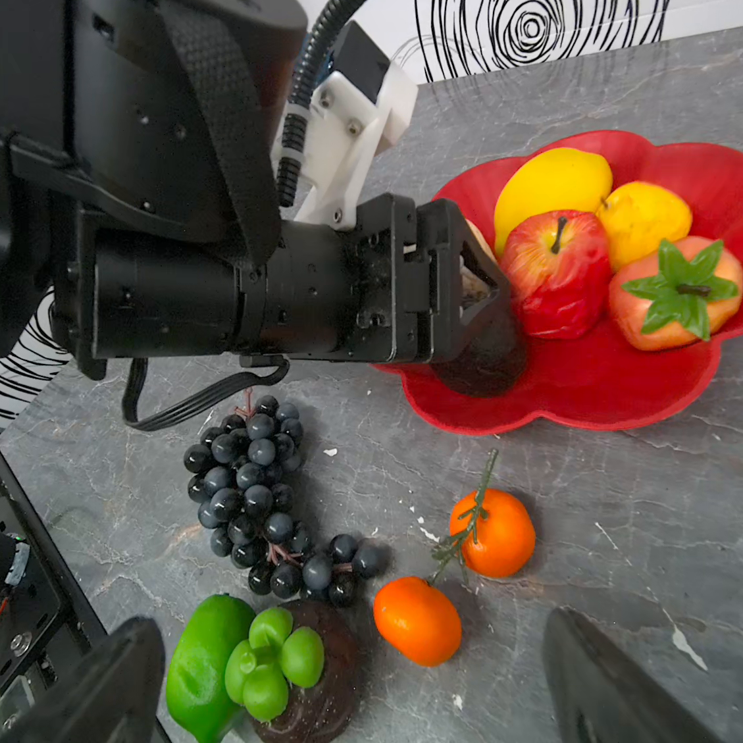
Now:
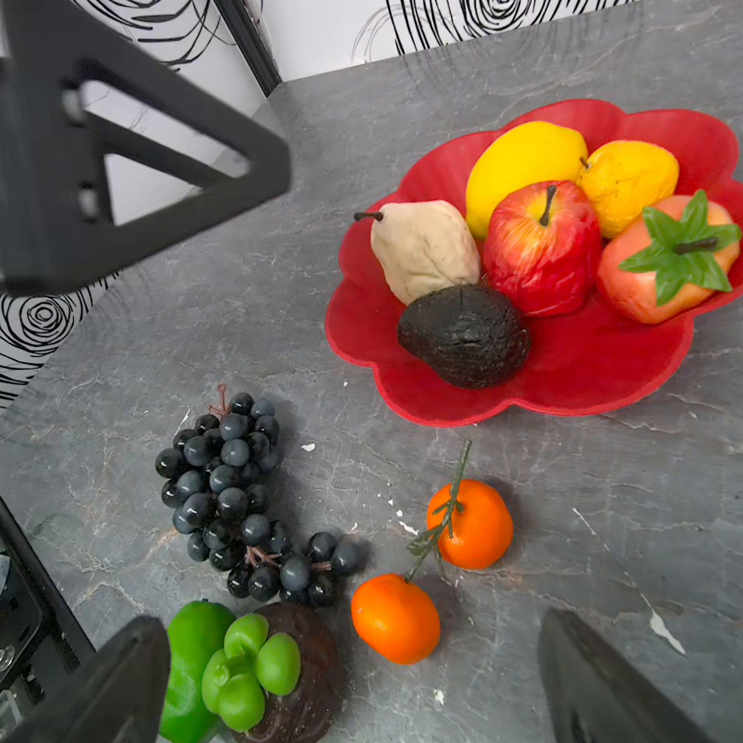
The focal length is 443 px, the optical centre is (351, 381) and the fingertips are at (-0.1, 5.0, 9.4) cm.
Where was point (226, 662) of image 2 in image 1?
[252, 651]
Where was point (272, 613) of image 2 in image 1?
[296, 608]
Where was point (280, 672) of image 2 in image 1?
[305, 665]
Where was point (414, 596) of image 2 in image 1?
[436, 599]
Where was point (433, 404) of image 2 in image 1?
[459, 413]
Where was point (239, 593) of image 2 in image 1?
[259, 589]
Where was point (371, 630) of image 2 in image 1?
[394, 628]
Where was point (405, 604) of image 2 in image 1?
[428, 606]
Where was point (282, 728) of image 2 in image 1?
[304, 721]
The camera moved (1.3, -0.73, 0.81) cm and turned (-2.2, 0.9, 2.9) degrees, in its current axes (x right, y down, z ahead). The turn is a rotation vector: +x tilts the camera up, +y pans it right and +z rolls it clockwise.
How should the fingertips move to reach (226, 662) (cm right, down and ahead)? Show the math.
Same point in image 1: (252, 651)
Lens distortion: small
With the camera's turn undone = (252, 651) rotated by (2.2, -0.9, -2.9) degrees = (260, 634)
Parallax in x = 260 - 226 = 34 px
Pixels from centre = 260 - 351 = -91 px
Depth = (focal length * move right - pixels from centre * move ahead) / parallax = (443 * 1.3 - (-91) * 0.81) / 34 = (575.9 - (-73.71)) / 34 = 649.61 / 34 = 19.1 cm
Right of the camera ≈ -5.4 cm
Down from the camera ≈ 11.3 cm
Offset = (right, down, depth) - fingertips = (-5.4, 11.3, 19.1) - (-0.1, 5.0, 9.4) = (-5.3, 6.3, 9.7) cm
Between the fingers? no
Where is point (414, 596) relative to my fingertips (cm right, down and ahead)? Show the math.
Same point in image 1: (436, 599)
Lens distortion: small
With the camera's turn undone = (436, 599) rotated by (2.2, -0.9, -2.9) degrees = (438, 573)
Parallax in x = 438 - 414 = 24 px
Pixels from centre = 438 - 351 = 87 px
Depth = (focal length * move right - pixels from centre * move ahead) / parallax = (443 * 1.3 - 87 * 0.81) / 24 = (575.9 - 70.47) / 24 = 505.43 / 24 = 21.1 cm
Right of the camera ≈ 3.0 cm
Down from the camera ≈ 9.6 cm
Offset = (right, down, depth) - fingertips = (3.0, 9.6, 21.1) - (-0.1, 5.0, 9.4) = (3.1, 4.6, 11.7) cm
Between the fingers? no
